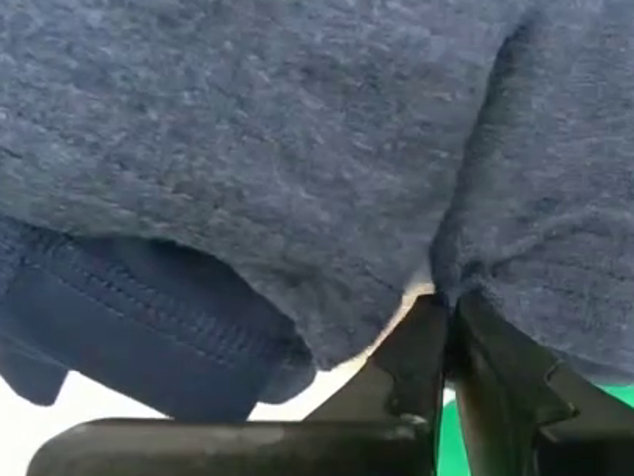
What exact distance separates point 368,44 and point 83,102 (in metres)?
0.05

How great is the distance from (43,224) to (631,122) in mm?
118

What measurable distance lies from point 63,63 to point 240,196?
0.110 ft

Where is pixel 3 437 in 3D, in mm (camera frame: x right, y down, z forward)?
(-86, 56, 154)

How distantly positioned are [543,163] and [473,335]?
49 mm

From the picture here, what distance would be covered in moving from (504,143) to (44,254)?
0.09m

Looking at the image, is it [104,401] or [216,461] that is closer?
[216,461]

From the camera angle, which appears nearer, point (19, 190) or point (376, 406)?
point (376, 406)

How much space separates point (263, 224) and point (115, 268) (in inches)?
1.01

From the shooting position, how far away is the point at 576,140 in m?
0.11

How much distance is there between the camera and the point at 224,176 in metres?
0.09

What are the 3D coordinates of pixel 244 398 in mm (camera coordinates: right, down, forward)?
(-13, 29, 94)

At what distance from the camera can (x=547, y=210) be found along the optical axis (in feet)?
0.36

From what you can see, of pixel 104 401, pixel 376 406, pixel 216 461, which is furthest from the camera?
pixel 104 401

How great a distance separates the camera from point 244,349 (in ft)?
0.30

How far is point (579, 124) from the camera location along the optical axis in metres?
0.11

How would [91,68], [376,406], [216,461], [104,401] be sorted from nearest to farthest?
[216,461]
[376,406]
[91,68]
[104,401]

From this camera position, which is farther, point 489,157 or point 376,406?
point 489,157

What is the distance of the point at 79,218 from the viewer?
8.7 cm

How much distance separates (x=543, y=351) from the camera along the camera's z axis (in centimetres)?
7.4

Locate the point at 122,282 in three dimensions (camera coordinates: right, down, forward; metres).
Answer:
(-0.032, 0.007, 0.090)

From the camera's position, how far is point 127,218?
87mm

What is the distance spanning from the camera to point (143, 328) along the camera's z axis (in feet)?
0.30
